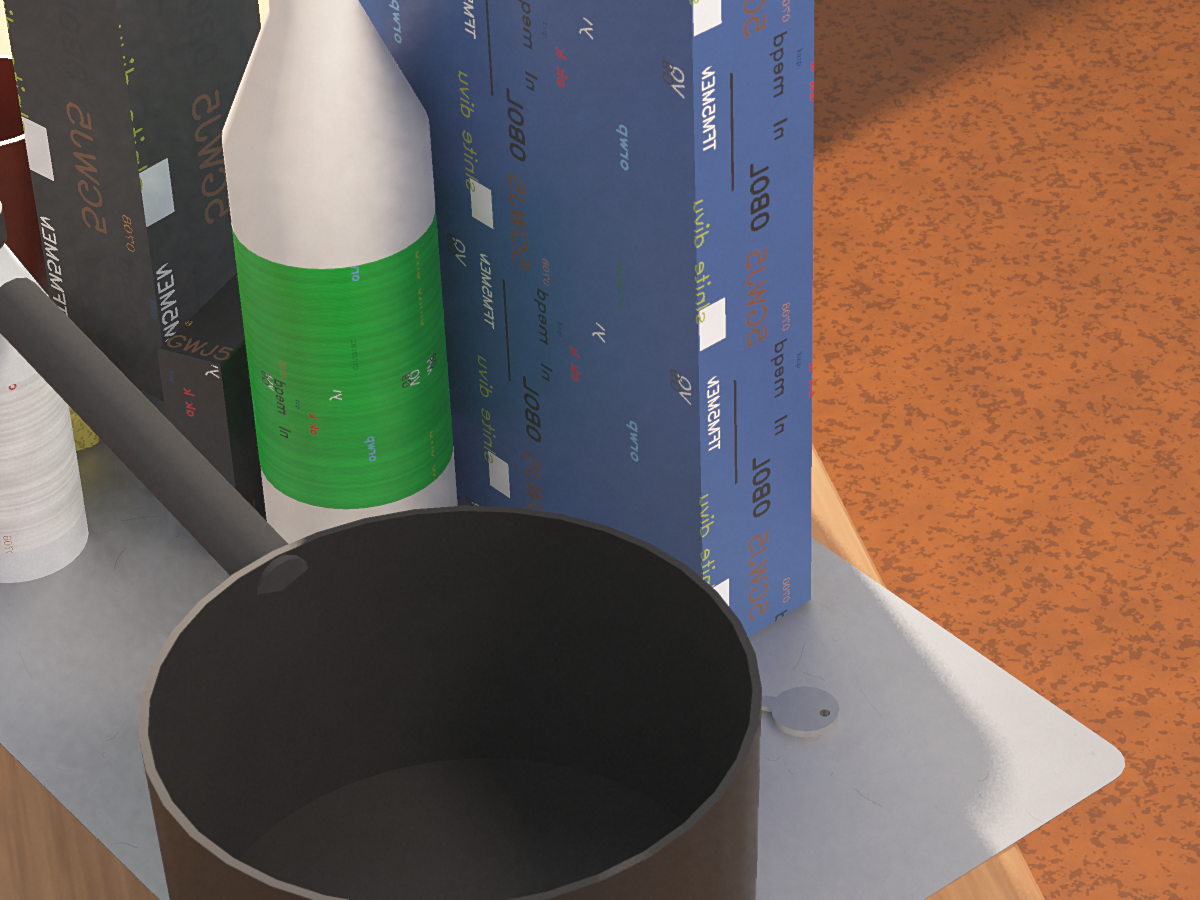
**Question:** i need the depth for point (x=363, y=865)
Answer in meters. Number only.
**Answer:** 1.16

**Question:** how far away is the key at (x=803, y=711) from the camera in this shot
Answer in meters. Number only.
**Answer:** 1.22

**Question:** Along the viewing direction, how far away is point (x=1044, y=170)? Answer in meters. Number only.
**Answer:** 3.00

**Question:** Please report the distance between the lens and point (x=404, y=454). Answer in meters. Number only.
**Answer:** 1.26

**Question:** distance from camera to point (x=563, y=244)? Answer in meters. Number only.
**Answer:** 1.20

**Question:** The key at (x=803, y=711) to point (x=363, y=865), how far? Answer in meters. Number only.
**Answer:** 0.18

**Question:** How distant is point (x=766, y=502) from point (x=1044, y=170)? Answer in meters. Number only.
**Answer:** 1.83

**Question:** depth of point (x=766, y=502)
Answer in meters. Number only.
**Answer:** 1.23

